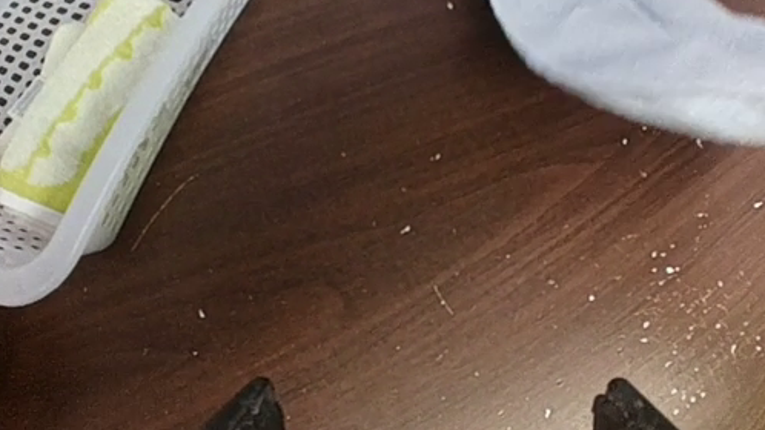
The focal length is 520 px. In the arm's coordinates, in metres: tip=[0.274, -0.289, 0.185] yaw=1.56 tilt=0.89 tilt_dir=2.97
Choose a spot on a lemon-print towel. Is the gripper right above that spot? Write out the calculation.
Lemon-print towel: pixel (74, 105)
Where the gripper would land: (373, 386)
Error right in the picture ≈ -0.155 m
Error up in the picture ≈ 0.111 m
Picture right, in the arm's axes = (cos(yaw), sin(yaw)) = (cos(1.56), sin(1.56)) = (0.011, 1.000)
Picture up, in the arm's axes = (-sin(yaw), cos(yaw)) = (-1.000, 0.011)
Move = error right × picture right + error up × picture up = -0.155 × (0.011, 1.000) + 0.111 × (-1.000, 0.011) = (-0.113, -0.154) m
Goal = tip + move = (0.274, -0.289) + (-0.113, -0.154) = (0.161, -0.443) m
Length of the move = √((-0.113)² + (-0.154)²) = 0.191 m
Lined up (within 0.02 m)? 0.191 ≥ 0.02, so no
